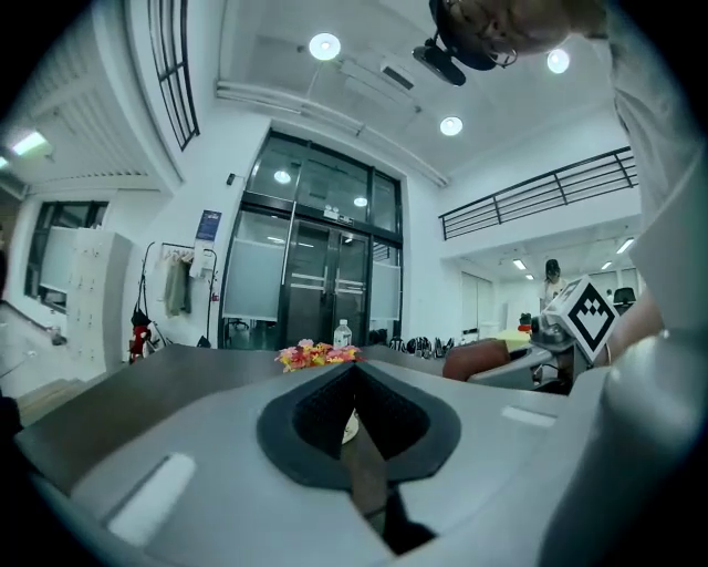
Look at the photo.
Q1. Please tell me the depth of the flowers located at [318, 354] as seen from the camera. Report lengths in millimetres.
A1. Maybe 282 millimetres.

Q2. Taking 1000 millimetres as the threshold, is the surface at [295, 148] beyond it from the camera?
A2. yes

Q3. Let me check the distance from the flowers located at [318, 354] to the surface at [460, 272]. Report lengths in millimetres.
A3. Approximately 5298 millimetres.

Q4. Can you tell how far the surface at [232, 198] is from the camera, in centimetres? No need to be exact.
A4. Estimated at 202 centimetres.

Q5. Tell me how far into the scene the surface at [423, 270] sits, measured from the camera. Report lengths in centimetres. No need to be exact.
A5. Roughly 366 centimetres.

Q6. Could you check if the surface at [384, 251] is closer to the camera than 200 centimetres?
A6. no

